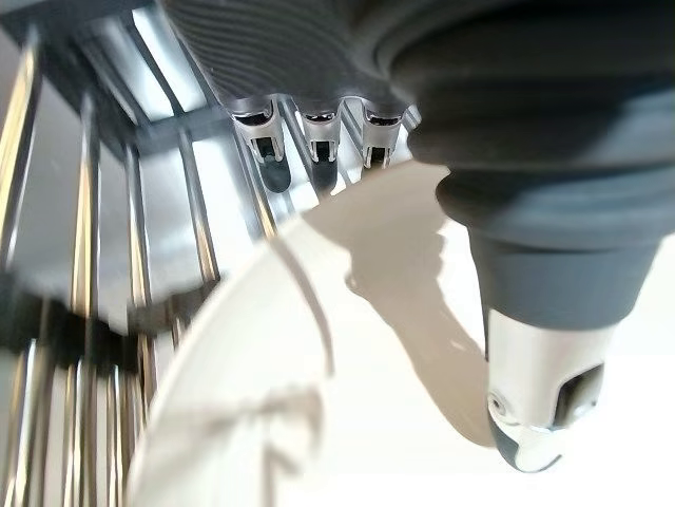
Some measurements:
Please identify which of the spot at pixel (269, 82) and the spot at pixel (301, 466) is nearest the camera. Answer: the spot at pixel (269, 82)
Taking 250 mm as the threshold, is the spot at pixel (242, 416) beyond it from the camera? Return a boolean. Answer: false
At what distance from the camera does the spot at pixel (591, 224) appear? Answer: 55 mm
I'd like the distance from the camera to the spot at pixel (281, 280). Answer: 150 mm
